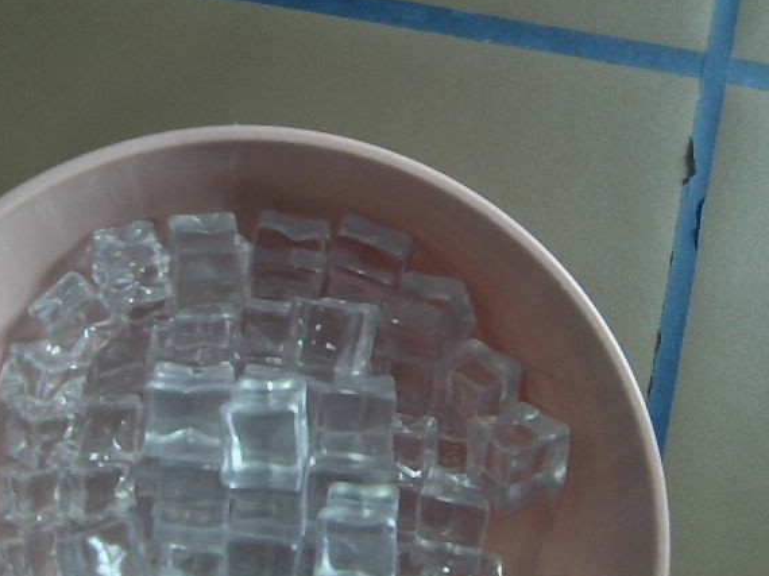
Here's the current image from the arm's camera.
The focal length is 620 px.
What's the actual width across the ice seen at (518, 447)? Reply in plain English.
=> 2.9 cm or so.
